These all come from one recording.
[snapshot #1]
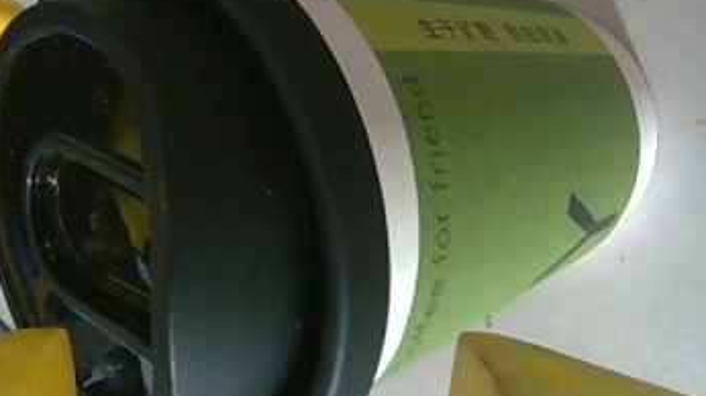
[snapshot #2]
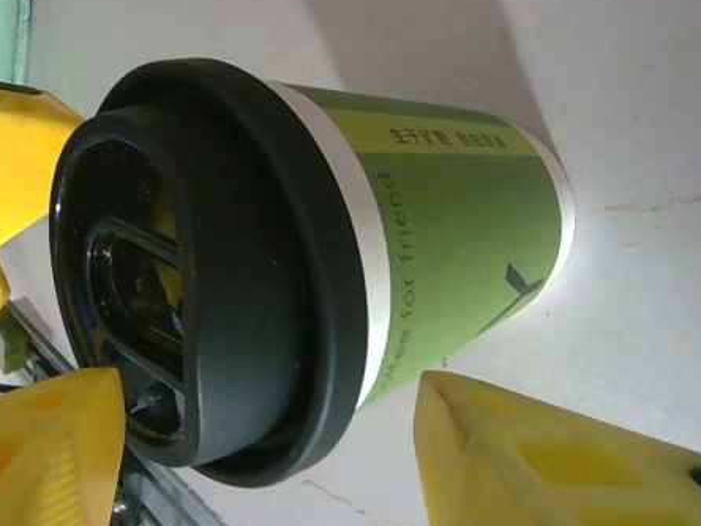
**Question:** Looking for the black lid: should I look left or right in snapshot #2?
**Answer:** Left

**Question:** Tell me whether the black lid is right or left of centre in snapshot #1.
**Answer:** Left

